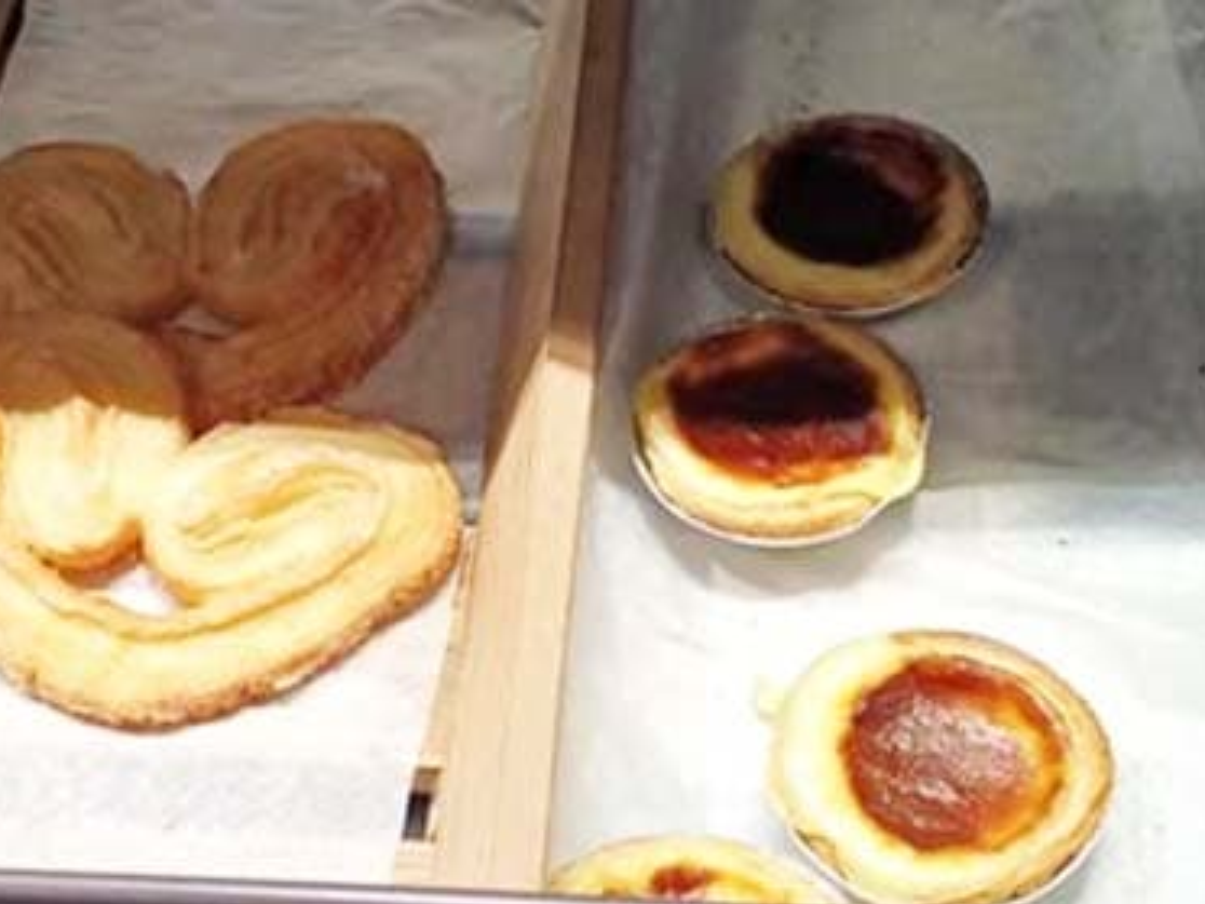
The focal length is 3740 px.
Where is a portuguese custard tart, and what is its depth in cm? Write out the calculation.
Pixel: (941, 769)
Endpoints: (775, 743), (1109, 798)
Size in the image = sqrt((1109 - 775)**2 + (798 - 743)**2) = 338 px
Real size ~ 7.9 cm
Depth = focal length * real size / size in the image = 3740 * 7.9 / 338 = 87.4 cm
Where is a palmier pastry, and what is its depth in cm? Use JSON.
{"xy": [192, 520], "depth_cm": 93.5}
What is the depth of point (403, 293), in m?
0.988
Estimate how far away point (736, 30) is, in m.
1.048
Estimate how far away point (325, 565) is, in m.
0.922
